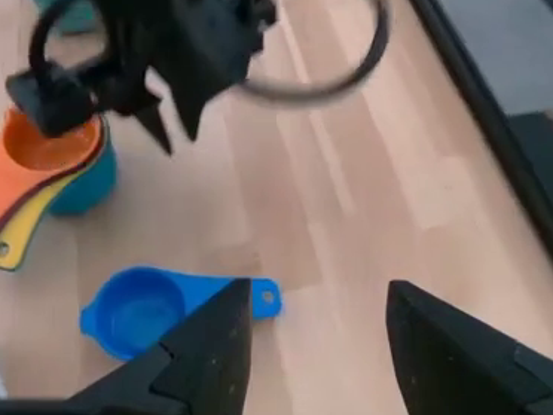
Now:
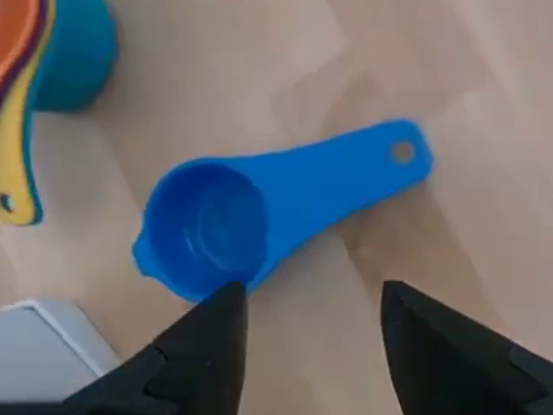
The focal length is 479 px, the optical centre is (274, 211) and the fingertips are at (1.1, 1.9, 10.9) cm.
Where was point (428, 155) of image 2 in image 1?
[280, 304]
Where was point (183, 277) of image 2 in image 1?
[111, 341]
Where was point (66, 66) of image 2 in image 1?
[78, 192]
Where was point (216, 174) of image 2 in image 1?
[153, 282]
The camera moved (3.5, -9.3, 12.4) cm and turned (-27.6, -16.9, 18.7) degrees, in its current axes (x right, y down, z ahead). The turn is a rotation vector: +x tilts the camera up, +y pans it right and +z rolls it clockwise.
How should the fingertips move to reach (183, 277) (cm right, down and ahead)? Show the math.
In image 1: (111, 341)
Lens distortion: small
With the camera's turn undone = (111, 341) rotated by (27.6, 16.9, -18.7) degrees = (270, 127)
Disparity in y = 127 - 277 = -150 px
Pixels from centre = 127 - 211 = -84 px
Depth = (focal length × move down - pixels from centre × move ahead) / disparity = (479 × (-9.3) - (-84) × 12.4) / (-150) = (-4454.7 - (-1041.6)) / (-150) = -3413.1 / (-150) = 22.8 cm
Right of the camera = (x - centre x) × depth / focal length = (183 - 274) × 22.8 / 479 = -4.3 cm
Down from the camera = (y - centre y) × depth / focal length = (277 - 211) × 22.8 / 479 = 3.1 cm
Offset = (right, down, depth) - fingertips = (-4.3, 3.1, 22.8) - (1.1, 1.9, 10.9) = (-5.4, 1.2, 11.9) cm
Would the fingertips close on that exact spot? no
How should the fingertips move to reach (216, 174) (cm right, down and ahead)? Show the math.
In image 1: (153, 282)
Lens distortion: small
With the camera's turn undone = (153, 282) rotated by (27.6, 16.9, -18.7) degrees = (286, 61)
Disparity in y = 61 - 174 = -113 px
Pixels from centre = 61 - 211 = -150 px
Depth = (focal length × move down - pixels from centre × move ahead) / disparity = (479 × (-9.3) - (-150) × 12.4) / (-113) = (-4454.7 - (-1860)) / (-113) = -2594.7 / (-113) = 23.0 cm
Right of the camera = (x - centre x) × depth / focal length = (216 - 274) × 23.0 / 479 = -2.8 cm
Down from the camera = (y - centre y) × depth / focal length = (174 - 211) × 23.0 / 479 = -1.8 cm
Offset = (right, down, depth) - fingertips = (-2.8, -1.8, 23.0) - (1.1, 1.9, 10.9) = (-3.9, -3.7, 12.1) cm
Would the fingertips close on that exact spot? no
